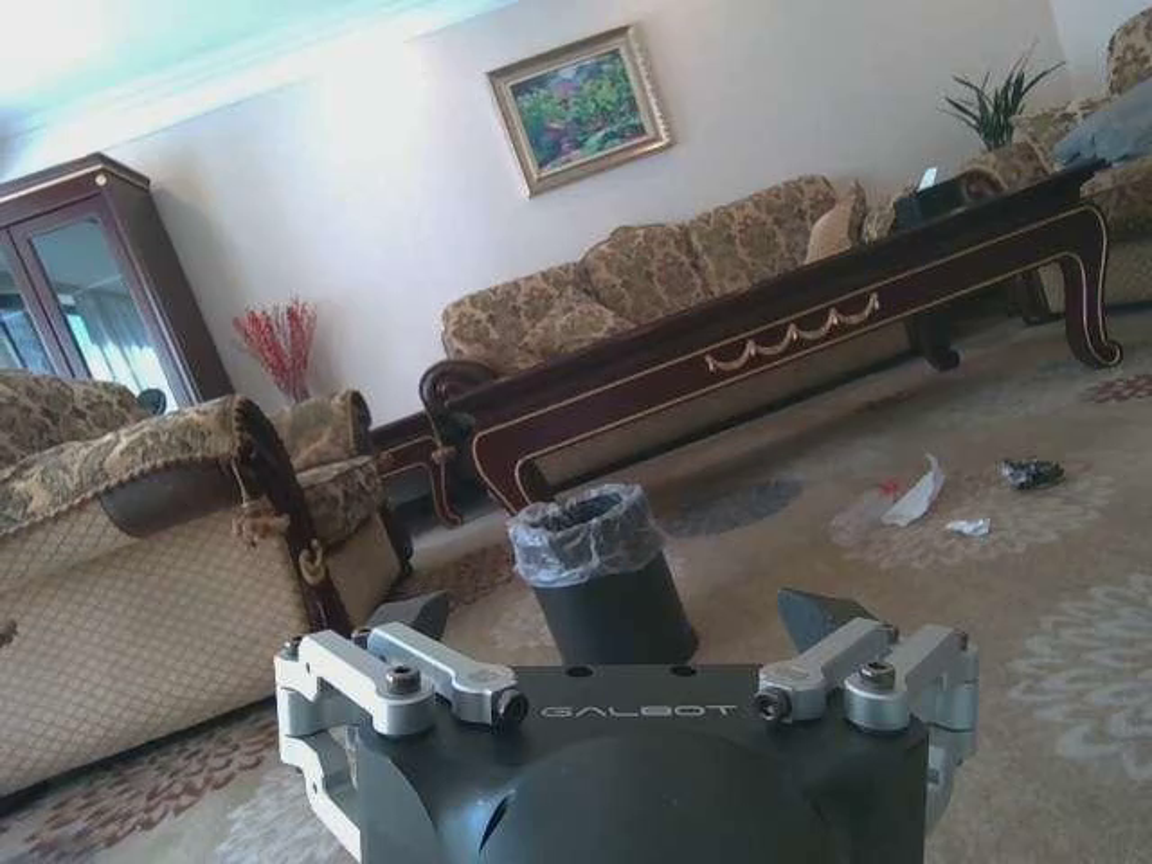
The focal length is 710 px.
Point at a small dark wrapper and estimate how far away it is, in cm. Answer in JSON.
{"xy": [1030, 472], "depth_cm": 124.1}
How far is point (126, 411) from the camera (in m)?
2.18
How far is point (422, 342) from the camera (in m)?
3.74
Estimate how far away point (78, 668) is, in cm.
146.5
